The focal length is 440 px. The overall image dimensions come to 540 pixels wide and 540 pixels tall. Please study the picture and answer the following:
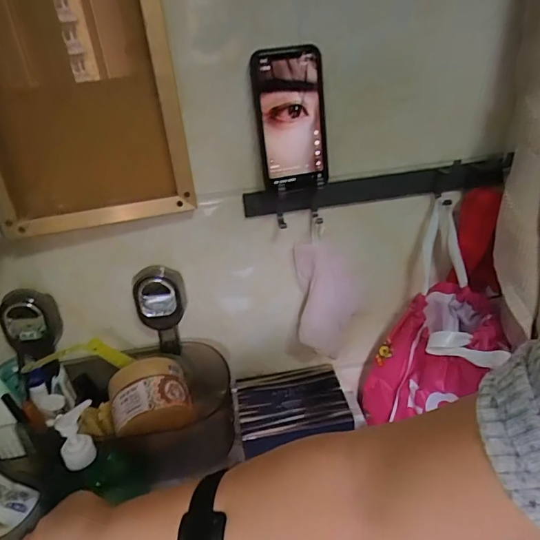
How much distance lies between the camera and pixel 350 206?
0.57 meters

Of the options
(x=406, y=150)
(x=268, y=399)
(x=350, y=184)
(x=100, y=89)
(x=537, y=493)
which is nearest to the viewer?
(x=537, y=493)

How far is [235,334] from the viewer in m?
0.64

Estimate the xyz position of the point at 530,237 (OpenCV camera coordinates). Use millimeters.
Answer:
(305, -38, 513)

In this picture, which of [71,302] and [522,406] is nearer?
[522,406]

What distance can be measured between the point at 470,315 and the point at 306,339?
0.842 ft

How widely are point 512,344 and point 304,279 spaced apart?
32.2 centimetres

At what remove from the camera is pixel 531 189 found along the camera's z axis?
0.50m

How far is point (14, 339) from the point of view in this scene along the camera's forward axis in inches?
21.72

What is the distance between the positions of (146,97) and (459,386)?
0.52 metres

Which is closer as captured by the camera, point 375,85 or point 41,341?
point 375,85

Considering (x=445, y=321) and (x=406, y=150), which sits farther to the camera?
(x=406, y=150)

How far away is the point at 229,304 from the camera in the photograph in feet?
2.04

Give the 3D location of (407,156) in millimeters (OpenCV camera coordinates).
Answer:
(247, -205, 787)

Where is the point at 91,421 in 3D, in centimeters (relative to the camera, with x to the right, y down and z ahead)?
(-22.2, 18.8, 54.5)

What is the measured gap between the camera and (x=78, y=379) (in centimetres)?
58.6

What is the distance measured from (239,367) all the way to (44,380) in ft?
0.86

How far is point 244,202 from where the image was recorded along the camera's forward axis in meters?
0.55

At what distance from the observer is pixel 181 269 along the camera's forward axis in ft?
1.96

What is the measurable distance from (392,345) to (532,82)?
1.247 feet

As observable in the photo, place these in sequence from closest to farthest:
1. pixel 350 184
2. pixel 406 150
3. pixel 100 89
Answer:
1. pixel 100 89
2. pixel 350 184
3. pixel 406 150

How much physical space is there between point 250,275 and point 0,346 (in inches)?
13.49

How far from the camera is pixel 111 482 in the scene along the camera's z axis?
1.617 feet
